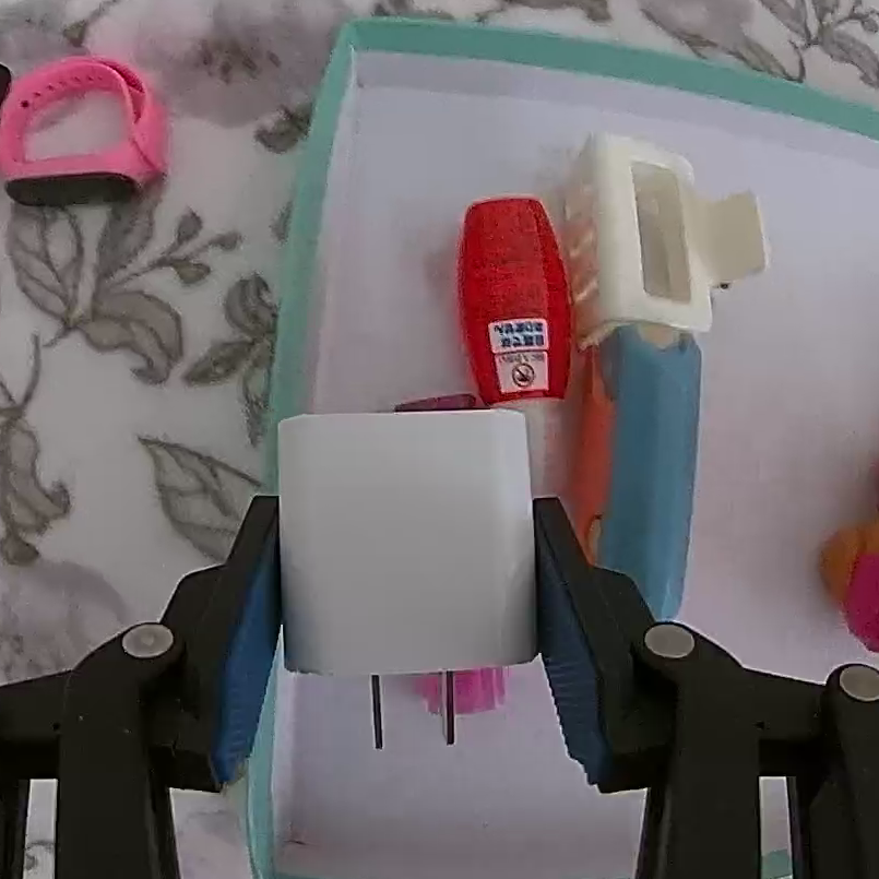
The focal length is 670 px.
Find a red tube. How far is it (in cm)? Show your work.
Position in the image: (506, 310)
Edges: (502, 198), (525, 403)
Size in the image = √((525 − 502)² + (403 − 198)²) = 206 px
Actual size ≈ 5.1 cm
Depth = focal length × actual size ÷ size in the image = 670 × 5.1 ÷ 206 = 16.6 cm
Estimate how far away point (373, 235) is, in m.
0.183
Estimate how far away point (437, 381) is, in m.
0.174
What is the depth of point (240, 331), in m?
0.180
